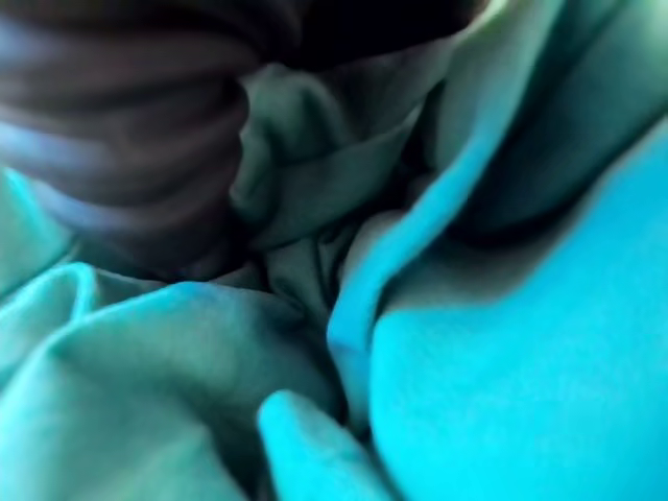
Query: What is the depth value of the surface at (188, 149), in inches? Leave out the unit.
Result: 2.7
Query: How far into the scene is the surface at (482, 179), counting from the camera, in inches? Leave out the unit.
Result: 2.4
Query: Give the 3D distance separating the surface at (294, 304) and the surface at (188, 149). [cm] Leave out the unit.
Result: 4.1
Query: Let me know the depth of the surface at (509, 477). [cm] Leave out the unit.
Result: 4.1
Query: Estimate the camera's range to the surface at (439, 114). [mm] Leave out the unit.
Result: 69
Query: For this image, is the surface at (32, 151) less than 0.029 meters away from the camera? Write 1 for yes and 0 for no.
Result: 0
